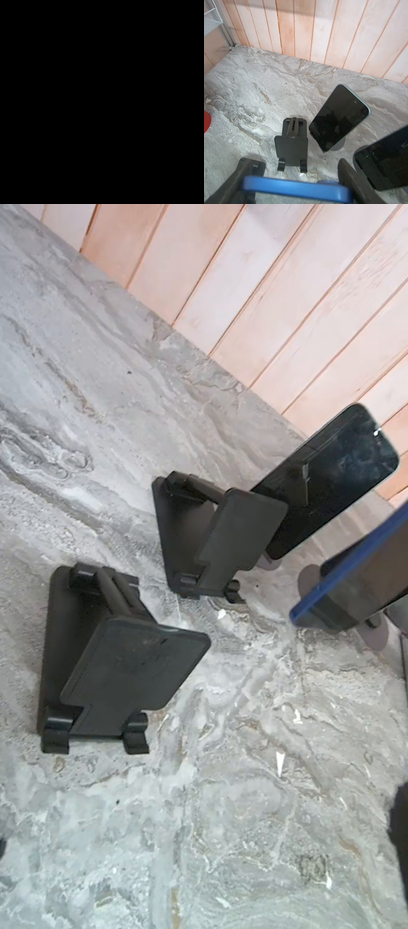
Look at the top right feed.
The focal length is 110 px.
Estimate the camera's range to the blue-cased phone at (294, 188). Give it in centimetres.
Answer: Estimated at 6.5 centimetres.
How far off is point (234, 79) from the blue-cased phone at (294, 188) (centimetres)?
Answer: Looks like 46.9 centimetres.
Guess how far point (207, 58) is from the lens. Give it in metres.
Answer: Somewhere near 0.480 metres.
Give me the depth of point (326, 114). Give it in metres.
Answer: I'd say 0.253 metres.
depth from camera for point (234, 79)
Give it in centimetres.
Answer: 42.2 centimetres, roughly.
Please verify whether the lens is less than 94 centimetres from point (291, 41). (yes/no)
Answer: Yes.
